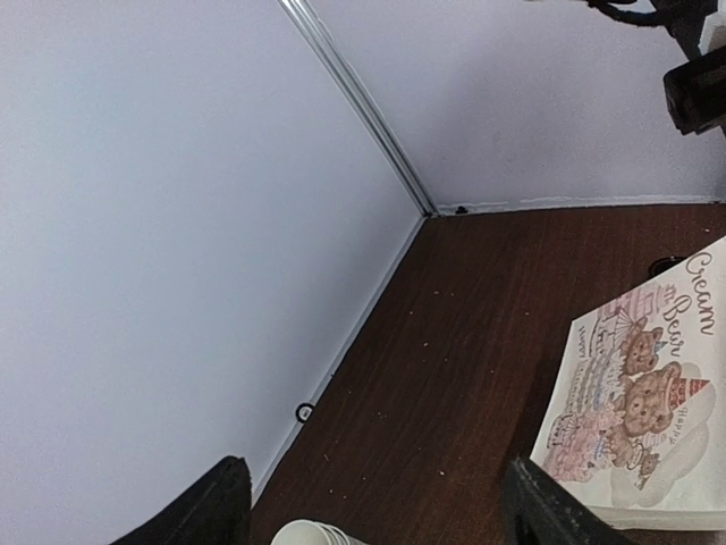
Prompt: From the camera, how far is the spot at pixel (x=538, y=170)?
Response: The camera is separated from the spot at pixel (x=538, y=170) by 68.8 centimeters.

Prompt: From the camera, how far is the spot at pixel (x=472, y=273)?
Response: The camera is separated from the spot at pixel (x=472, y=273) by 67.5 centimeters.

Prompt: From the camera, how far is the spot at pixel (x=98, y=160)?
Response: The camera is separated from the spot at pixel (x=98, y=160) by 42.2 centimeters.

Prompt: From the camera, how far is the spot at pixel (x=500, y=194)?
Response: The camera is separated from the spot at pixel (x=500, y=194) by 78.7 centimeters.

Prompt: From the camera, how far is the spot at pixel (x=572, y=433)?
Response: The camera is separated from the spot at pixel (x=572, y=433) by 29.1 centimeters.

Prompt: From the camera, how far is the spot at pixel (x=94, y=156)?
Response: The camera is separated from the spot at pixel (x=94, y=156) by 41.8 centimeters.

